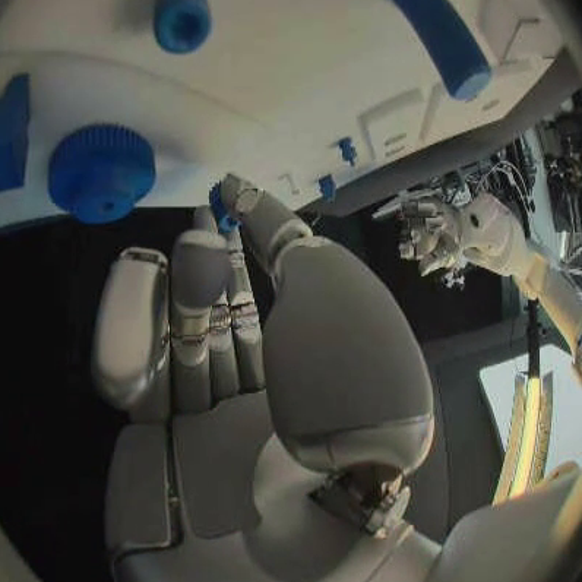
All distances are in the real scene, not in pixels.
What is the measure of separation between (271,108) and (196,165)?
0.062 meters

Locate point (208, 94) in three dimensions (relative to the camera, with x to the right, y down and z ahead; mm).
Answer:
(-34, -68, 62)

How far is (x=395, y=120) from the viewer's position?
12.9cm

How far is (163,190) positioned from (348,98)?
0.144 m

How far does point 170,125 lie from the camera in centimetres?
6.9

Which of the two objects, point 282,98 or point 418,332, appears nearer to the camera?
point 282,98

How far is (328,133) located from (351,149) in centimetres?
3.4

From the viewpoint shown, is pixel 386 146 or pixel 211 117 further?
pixel 386 146

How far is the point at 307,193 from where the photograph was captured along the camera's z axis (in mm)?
284

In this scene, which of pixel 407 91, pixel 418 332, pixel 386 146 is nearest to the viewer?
pixel 407 91

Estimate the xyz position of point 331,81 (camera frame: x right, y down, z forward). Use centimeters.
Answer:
(2.3, -8.7, 7.7)

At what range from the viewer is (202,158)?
0.358ft

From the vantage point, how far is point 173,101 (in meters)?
0.057

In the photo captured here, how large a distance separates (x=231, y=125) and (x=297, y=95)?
3.9 cm

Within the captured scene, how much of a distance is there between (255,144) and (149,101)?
0.258ft

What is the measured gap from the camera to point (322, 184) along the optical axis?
23.9 cm

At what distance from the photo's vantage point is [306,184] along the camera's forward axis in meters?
0.245

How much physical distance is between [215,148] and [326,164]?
0.454 feet

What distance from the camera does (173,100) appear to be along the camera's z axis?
0.184 feet

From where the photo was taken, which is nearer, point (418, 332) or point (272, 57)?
point (272, 57)

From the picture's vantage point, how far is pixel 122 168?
0.198ft

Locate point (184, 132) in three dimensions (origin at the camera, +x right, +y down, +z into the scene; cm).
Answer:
(-5.5, -6.7, 7.9)

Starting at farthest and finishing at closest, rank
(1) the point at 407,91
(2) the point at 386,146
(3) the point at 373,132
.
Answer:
(2) the point at 386,146 → (3) the point at 373,132 → (1) the point at 407,91
